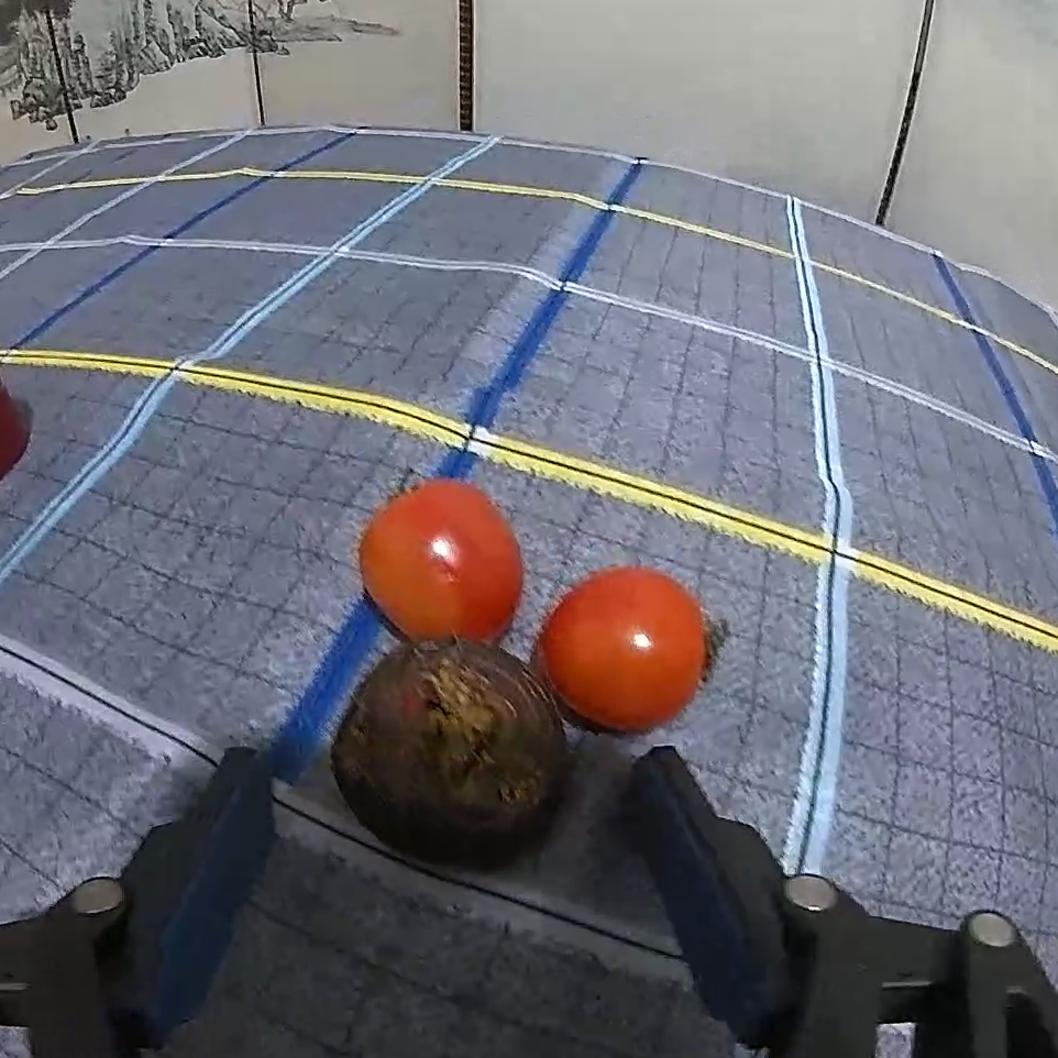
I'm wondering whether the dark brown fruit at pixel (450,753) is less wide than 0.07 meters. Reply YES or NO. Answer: YES
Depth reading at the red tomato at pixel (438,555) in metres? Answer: 0.125 meters
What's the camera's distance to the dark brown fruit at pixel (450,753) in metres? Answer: 0.103 meters
